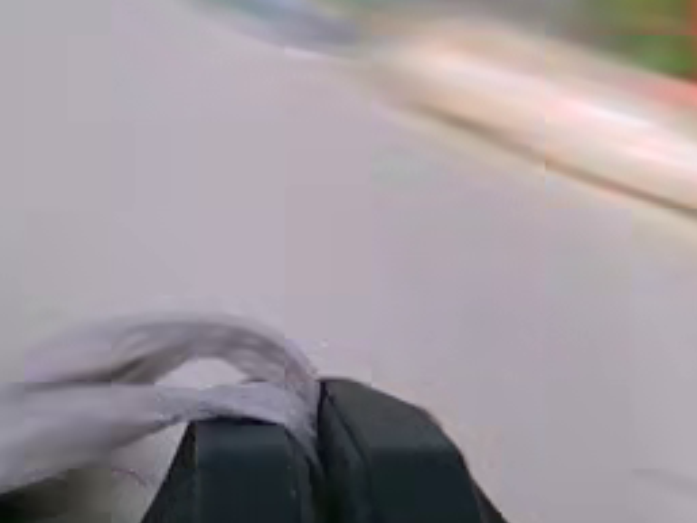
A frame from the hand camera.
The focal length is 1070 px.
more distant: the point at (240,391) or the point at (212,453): The point at (240,391).
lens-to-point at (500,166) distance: 17 in.
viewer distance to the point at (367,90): 18 in.
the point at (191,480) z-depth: 3 in.
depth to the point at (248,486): 3 in.
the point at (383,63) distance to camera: 17 in.
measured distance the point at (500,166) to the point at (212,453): 15 in.
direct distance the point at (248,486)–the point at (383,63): 15 in.
